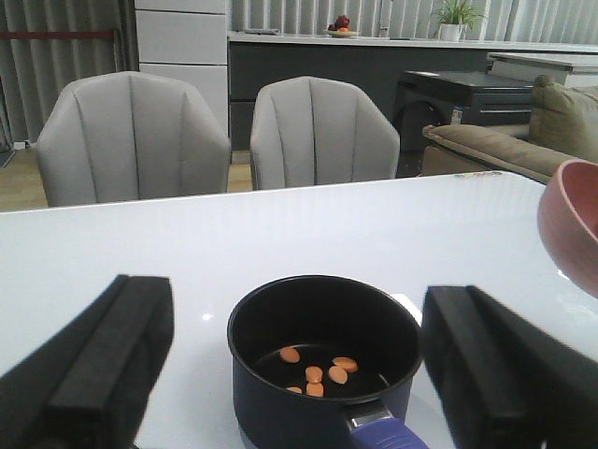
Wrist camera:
What depth would a depth sensor at the camera report for point (237, 322)? Give it in cm. Return JSON.
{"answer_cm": 41.5}
What depth would a depth sensor at the camera report for point (552, 210)? Give it in cm. Return JSON.
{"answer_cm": 35.0}
What depth would a depth sensor at the camera report for point (203, 237)? Give it in cm. Return JSON.
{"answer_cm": 73.8}
